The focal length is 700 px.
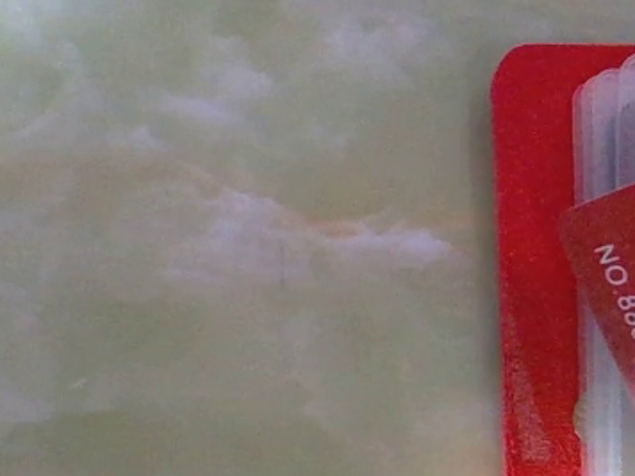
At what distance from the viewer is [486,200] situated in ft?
0.344

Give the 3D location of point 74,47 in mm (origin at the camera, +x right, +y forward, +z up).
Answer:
(-35, 103, 28)

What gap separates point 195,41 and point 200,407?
53mm

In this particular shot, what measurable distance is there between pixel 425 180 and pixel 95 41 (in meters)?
0.052

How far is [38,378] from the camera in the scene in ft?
0.317

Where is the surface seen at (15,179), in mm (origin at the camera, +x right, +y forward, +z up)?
(-43, 100, 8)

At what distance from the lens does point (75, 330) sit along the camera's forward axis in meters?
0.098

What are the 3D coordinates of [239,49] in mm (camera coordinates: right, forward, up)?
(-11, 105, 28)

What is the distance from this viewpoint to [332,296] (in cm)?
10.1

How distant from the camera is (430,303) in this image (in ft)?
0.335

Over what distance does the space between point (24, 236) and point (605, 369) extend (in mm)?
86

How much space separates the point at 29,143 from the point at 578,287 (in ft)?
0.268

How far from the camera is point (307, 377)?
9.9 cm

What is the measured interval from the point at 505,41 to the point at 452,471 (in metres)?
0.065

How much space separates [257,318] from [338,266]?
1.4 cm

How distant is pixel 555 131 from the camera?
10.3 centimetres

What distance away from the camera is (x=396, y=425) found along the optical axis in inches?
3.91

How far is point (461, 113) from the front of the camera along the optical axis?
0.106 meters
